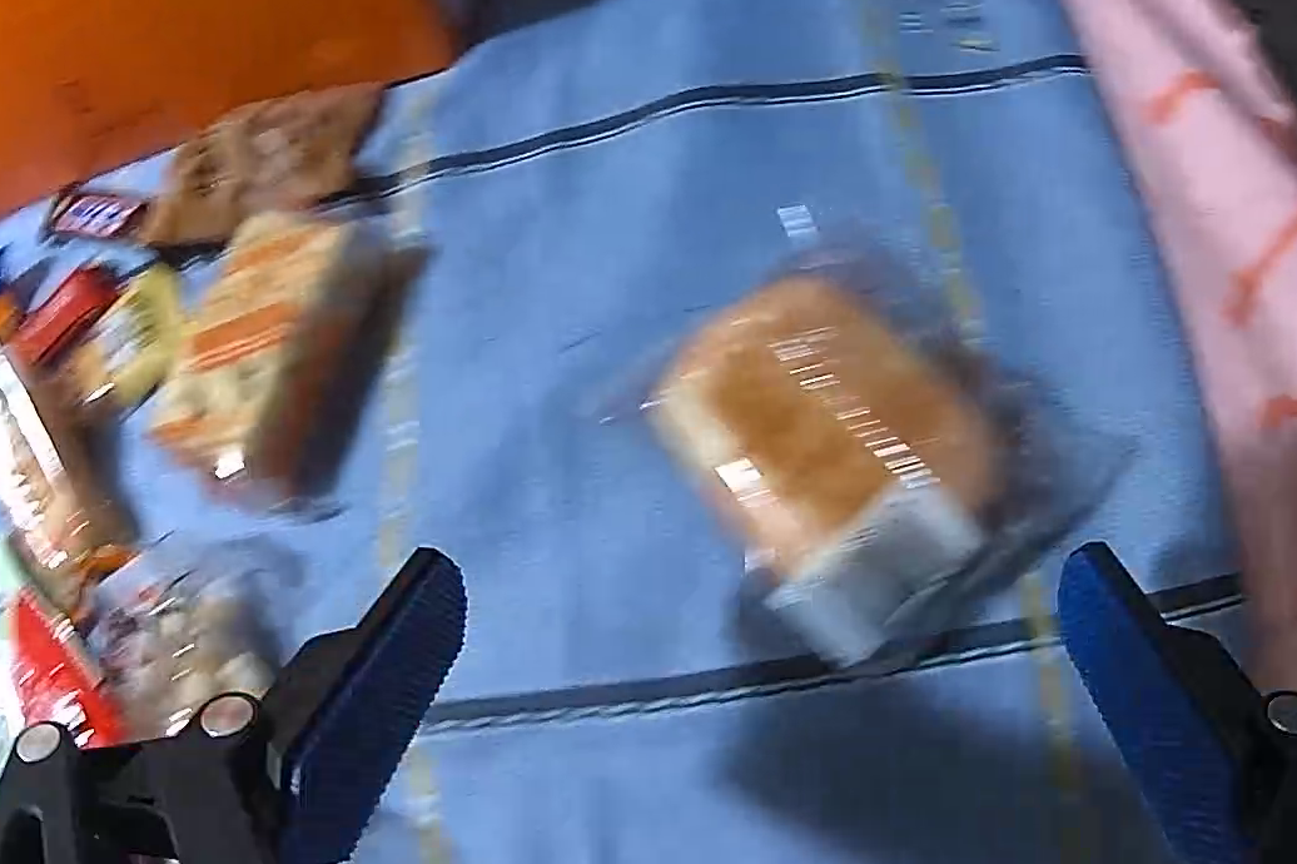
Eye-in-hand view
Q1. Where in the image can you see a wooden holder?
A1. Can't see any wooden holder.

